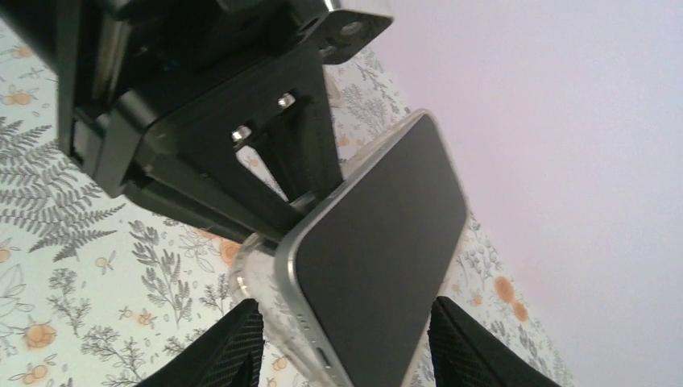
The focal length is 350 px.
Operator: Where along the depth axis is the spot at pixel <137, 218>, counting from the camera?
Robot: Depth: 33.2 cm.
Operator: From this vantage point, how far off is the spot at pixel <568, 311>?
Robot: It's 49.7 cm away.
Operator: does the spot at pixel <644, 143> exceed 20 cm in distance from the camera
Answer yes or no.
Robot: yes
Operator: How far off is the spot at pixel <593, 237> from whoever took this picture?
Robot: It's roughly 44.6 cm from the lens.
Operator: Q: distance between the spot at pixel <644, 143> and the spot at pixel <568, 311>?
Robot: I get 25.4 cm.
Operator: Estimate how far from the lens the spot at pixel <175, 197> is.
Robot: Estimated at 11.1 cm.
